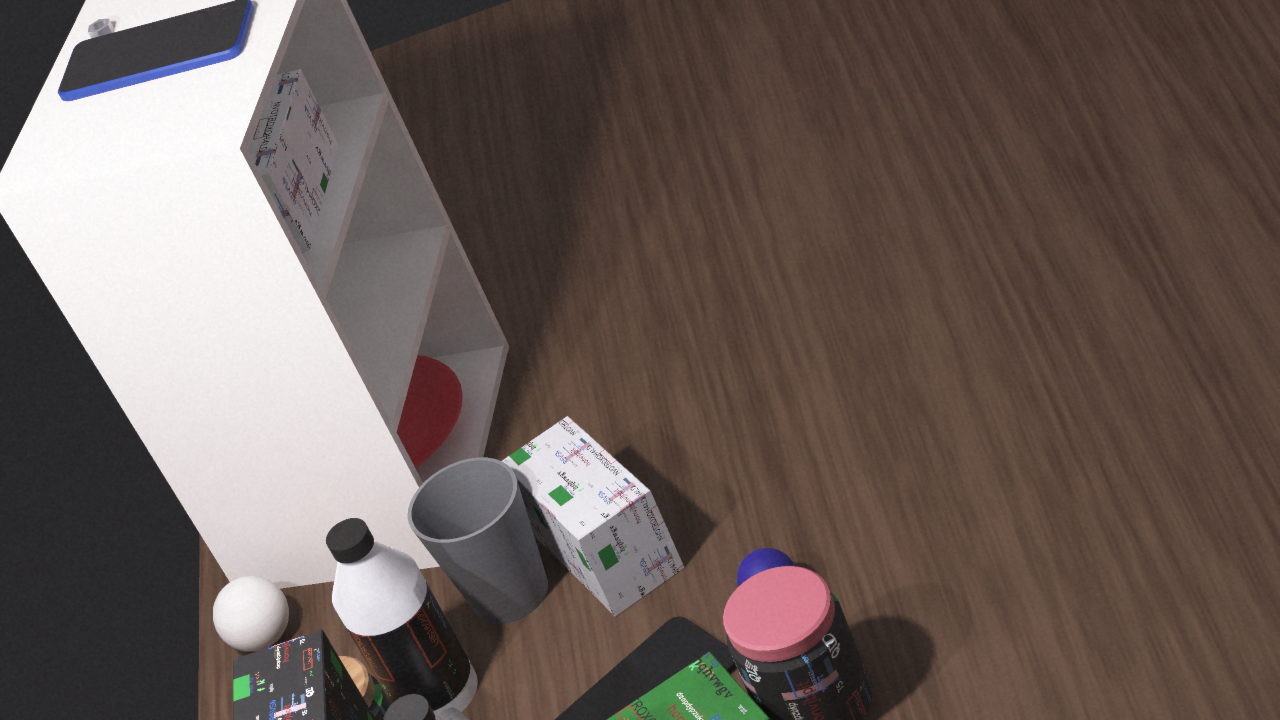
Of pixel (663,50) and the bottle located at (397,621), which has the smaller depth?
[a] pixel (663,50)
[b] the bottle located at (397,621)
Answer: b
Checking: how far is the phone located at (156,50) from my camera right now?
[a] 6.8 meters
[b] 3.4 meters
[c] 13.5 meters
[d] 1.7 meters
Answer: d
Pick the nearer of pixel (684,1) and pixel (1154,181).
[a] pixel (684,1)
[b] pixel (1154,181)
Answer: b
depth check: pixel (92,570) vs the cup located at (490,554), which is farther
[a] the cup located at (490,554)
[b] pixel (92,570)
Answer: b
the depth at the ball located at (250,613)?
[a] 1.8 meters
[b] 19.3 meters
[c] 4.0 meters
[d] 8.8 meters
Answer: a
